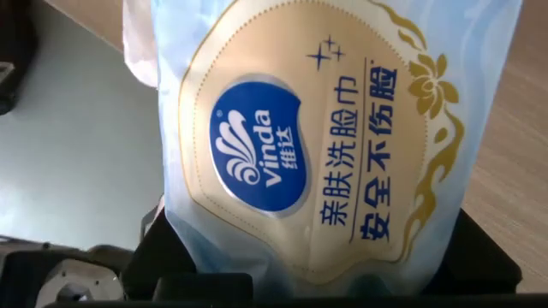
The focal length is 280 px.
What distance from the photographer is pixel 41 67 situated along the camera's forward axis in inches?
46.69

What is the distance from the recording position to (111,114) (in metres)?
1.165

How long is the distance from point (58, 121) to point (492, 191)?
58.09 inches

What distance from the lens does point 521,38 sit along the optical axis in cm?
35.9

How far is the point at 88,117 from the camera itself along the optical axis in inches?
46.31

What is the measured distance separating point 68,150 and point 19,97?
32.0cm

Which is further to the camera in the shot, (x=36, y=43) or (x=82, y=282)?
(x=36, y=43)

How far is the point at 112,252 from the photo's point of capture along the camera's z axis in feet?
1.540

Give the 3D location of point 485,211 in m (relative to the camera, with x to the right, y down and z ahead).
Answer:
(0.281, 0.082, 0.370)

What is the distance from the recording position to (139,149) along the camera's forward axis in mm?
1163

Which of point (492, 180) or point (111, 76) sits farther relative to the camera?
point (111, 76)

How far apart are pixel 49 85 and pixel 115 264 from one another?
1.116m

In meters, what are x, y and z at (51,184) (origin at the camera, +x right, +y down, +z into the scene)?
(-0.973, 0.149, 1.214)

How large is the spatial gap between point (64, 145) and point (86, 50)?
418 millimetres

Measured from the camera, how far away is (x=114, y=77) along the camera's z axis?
3.792ft

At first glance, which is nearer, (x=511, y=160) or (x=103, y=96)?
(x=511, y=160)

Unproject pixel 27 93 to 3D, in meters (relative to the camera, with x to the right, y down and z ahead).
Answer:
(-1.063, -0.245, 1.199)

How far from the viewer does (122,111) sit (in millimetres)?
1161

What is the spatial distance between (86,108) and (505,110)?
1.370m

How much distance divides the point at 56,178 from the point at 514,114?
5.003 ft

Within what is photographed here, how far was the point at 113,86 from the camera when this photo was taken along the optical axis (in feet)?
3.801
